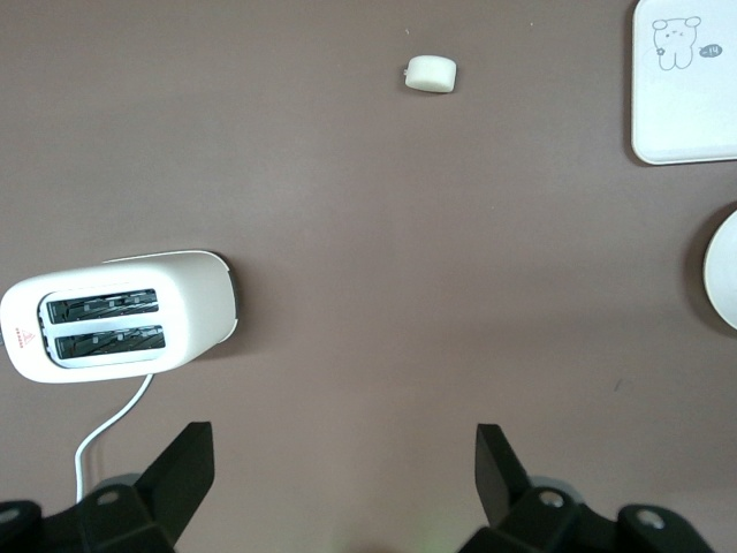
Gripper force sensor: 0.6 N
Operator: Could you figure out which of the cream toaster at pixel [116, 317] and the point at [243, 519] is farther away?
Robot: point at [243, 519]
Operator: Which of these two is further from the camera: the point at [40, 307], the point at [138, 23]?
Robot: point at [138, 23]
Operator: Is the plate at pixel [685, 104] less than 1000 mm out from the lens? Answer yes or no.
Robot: Yes.
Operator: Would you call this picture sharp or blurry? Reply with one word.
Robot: Sharp
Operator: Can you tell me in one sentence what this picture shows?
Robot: A white two-slot toaster, a small white object and two partly visible white items sit on a brownish-grey surface, with black gripper parts along the bottom edge.
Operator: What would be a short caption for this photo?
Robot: White toaster on a plain tabletop
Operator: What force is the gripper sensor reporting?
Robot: The gripper force sensor reads 0.6 N.
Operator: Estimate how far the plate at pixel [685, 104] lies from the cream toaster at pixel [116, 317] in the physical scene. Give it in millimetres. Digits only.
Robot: 776
